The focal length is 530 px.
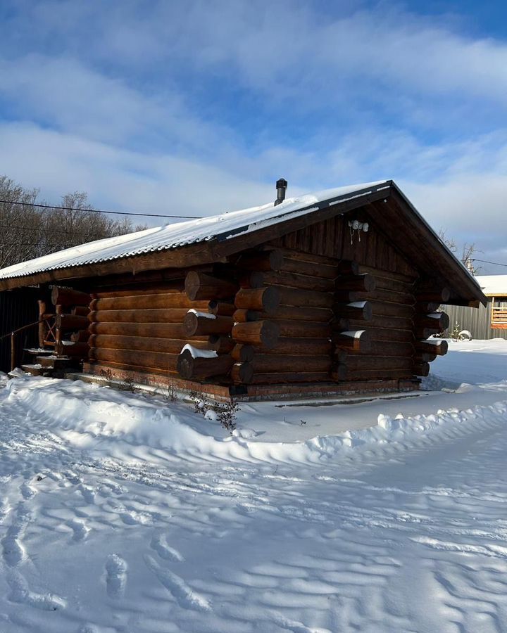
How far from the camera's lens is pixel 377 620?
264 centimetres

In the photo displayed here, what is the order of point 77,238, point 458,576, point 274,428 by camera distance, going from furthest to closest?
1. point 77,238
2. point 274,428
3. point 458,576

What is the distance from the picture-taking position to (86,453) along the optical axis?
6.14 meters

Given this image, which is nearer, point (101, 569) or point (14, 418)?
point (101, 569)

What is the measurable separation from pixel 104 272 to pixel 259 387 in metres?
3.49

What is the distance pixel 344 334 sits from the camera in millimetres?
9555

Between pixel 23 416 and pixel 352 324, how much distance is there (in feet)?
19.9

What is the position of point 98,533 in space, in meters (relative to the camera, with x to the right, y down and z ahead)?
(-1.09, 1.54, 3.72)

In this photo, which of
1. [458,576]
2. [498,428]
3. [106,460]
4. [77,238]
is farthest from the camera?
[77,238]

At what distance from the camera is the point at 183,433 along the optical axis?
21.6 ft

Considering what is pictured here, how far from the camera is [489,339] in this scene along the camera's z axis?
3164 cm

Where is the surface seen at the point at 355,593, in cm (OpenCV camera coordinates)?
(57, 153, 290)

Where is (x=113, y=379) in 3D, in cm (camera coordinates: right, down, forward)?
(-280, 126, 1049)

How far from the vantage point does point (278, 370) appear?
29.3ft

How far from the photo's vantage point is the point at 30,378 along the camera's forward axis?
11430mm

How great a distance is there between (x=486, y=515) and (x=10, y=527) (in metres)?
3.69

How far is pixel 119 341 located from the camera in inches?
424

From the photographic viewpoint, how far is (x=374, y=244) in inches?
414

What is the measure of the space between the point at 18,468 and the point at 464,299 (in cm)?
1061

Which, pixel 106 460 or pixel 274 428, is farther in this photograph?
pixel 274 428

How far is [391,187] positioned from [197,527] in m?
7.44

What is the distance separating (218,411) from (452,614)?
5.16 metres

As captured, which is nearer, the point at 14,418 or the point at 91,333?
the point at 14,418
